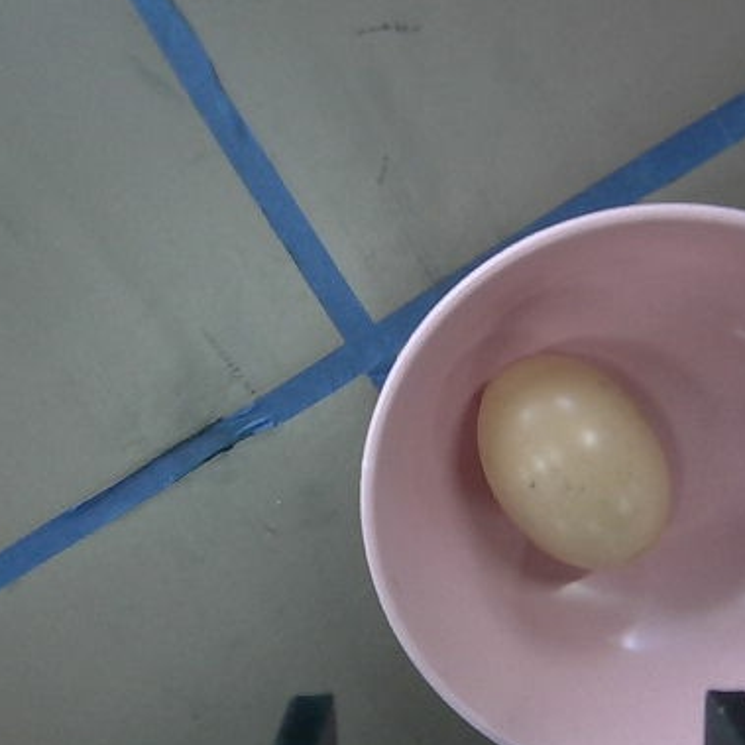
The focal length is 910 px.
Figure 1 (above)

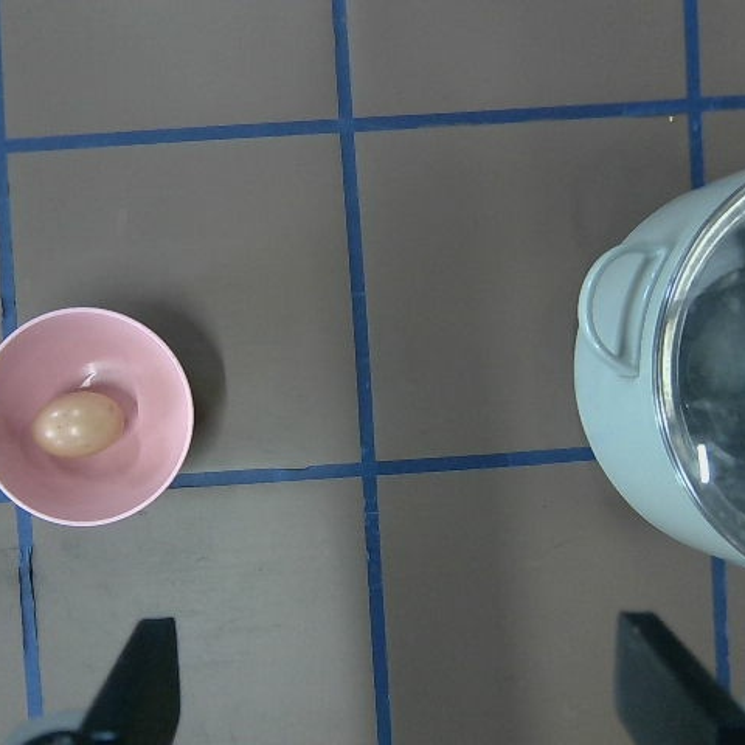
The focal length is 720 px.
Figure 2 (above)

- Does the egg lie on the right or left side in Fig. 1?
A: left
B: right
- B: right
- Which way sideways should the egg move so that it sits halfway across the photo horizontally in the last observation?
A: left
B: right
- B: right
